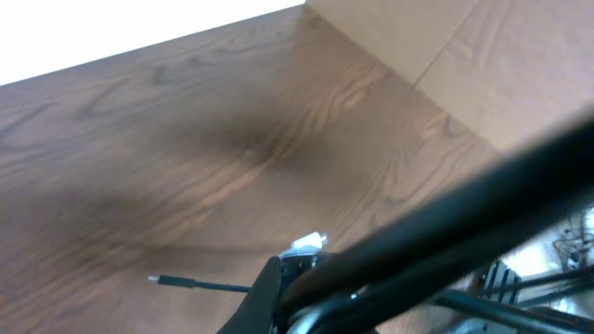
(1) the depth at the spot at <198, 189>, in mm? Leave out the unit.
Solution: 444
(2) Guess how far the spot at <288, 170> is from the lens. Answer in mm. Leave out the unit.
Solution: 520
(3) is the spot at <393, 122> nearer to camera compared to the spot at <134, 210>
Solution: No
